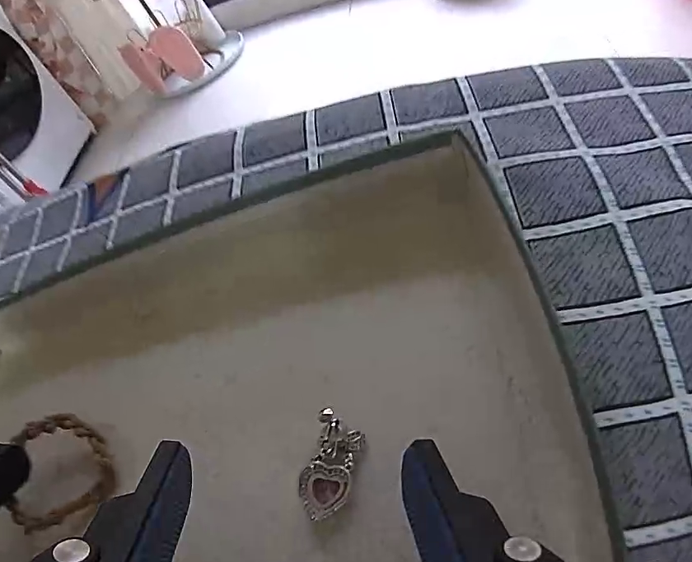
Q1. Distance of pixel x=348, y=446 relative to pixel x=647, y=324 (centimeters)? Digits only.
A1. 11.3

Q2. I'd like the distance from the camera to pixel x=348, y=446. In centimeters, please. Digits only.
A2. 16.0

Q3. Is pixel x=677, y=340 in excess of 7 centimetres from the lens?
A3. Yep

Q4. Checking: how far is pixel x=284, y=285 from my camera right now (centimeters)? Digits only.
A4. 20.9

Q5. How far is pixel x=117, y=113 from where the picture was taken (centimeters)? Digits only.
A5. 171.5

